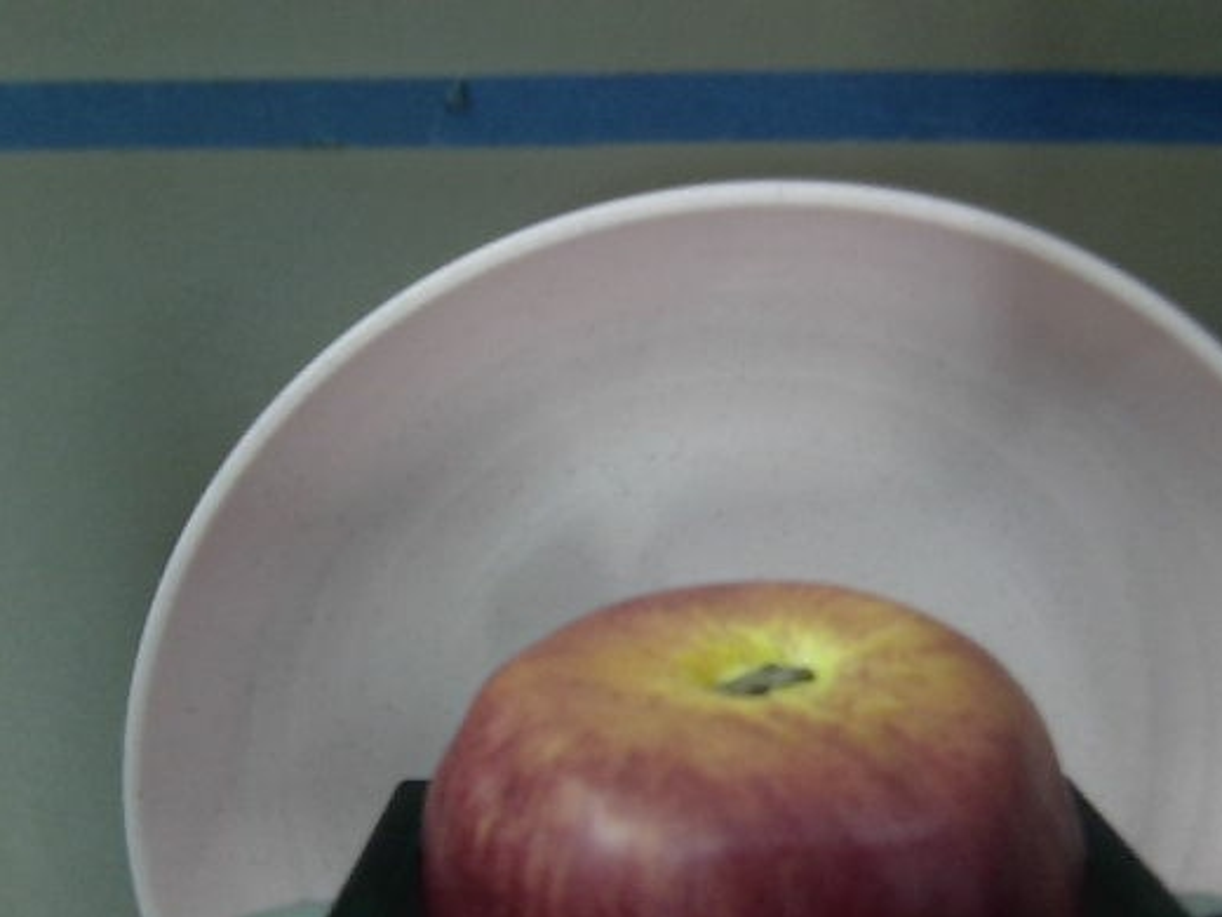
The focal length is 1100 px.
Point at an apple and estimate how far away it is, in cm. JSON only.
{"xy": [755, 852], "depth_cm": 10.8}
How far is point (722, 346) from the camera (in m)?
0.163
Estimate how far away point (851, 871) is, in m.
0.108
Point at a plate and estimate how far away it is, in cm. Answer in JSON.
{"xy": [896, 393], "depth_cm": 16.6}
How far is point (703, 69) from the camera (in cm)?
16.5
